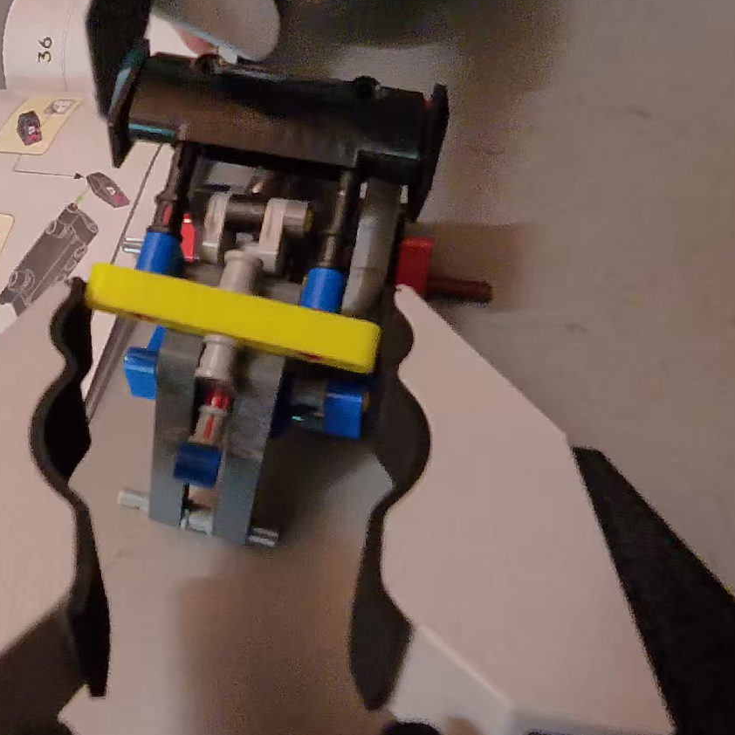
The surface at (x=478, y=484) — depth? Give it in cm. 9.1 centimeters
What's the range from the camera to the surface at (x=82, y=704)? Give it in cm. 15.2 centimeters
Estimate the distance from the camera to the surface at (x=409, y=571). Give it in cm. 7.8 centimeters
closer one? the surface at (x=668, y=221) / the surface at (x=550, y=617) the surface at (x=550, y=617)
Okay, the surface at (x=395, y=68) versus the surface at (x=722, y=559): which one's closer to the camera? the surface at (x=722, y=559)
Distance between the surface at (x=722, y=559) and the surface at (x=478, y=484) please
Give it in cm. 8.8 centimeters
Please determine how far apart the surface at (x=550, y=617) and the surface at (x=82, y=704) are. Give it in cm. 12.5 centimeters
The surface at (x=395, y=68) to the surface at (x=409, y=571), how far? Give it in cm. 20.3 centimeters
